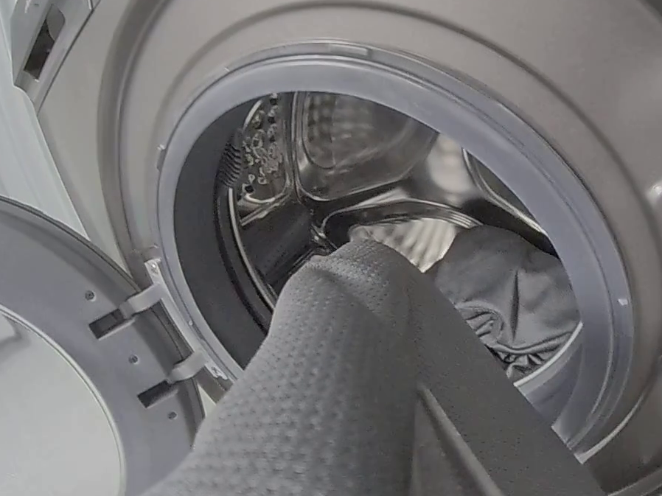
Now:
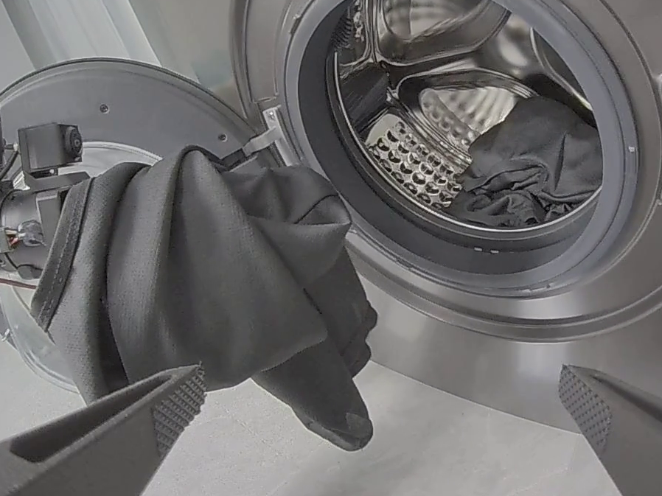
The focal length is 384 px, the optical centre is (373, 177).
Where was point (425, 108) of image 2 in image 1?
[355, 247]
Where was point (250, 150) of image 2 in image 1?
[128, 312]
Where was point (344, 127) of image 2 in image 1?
[246, 277]
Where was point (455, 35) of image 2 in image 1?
[383, 161]
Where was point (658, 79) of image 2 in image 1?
[650, 195]
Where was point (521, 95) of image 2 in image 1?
[462, 225]
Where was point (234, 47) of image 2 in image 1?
[108, 183]
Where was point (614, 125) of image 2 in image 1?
[593, 270]
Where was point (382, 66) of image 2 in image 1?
[305, 202]
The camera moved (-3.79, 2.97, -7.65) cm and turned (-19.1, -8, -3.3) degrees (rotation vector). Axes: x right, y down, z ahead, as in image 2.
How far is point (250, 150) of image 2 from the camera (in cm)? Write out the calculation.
In image 1: (128, 312)
Lens distortion: too large to triangulate
Estimated depth ≈ 40.9 cm
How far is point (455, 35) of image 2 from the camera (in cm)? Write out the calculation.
In image 1: (383, 161)
Lens distortion: too large to triangulate
Estimated depth ≈ 54.5 cm
